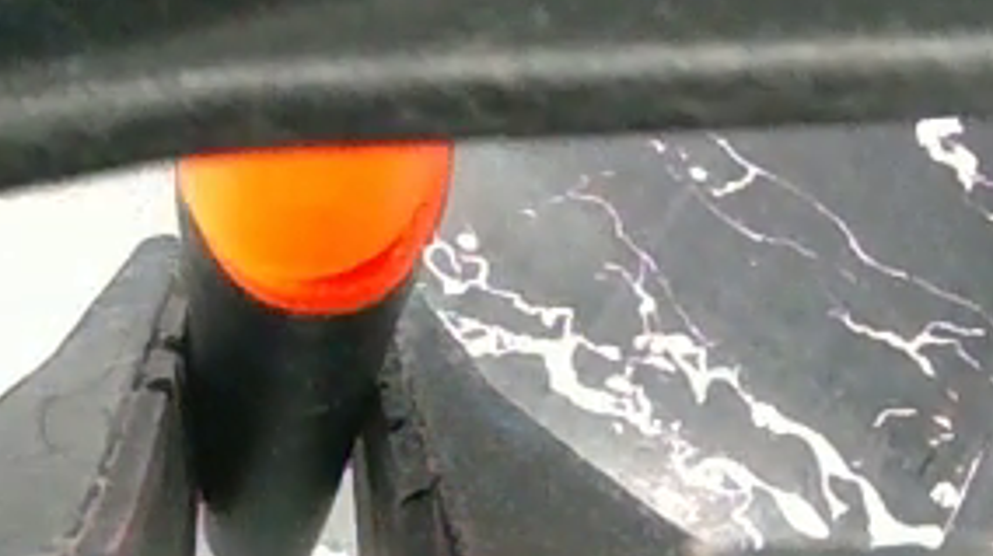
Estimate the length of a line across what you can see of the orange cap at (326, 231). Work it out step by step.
Actual size ≈ 1.5 cm
Edges: (199, 236), (436, 227)
Size in pixels = √((436 − 199)² + (236 − 227)²) = 237 px
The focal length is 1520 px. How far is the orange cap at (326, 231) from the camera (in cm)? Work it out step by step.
Depth = focal length × actual size / size in pixels = 1520 × 1.5 / 237 = 9.6 cm
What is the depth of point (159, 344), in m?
0.117
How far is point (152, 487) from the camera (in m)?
0.095
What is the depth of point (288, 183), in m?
0.088
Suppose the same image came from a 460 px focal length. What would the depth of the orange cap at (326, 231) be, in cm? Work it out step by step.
Depth = focal length × actual size / size in pixels = 460 × 1.5 / 237 = 2.9 cm
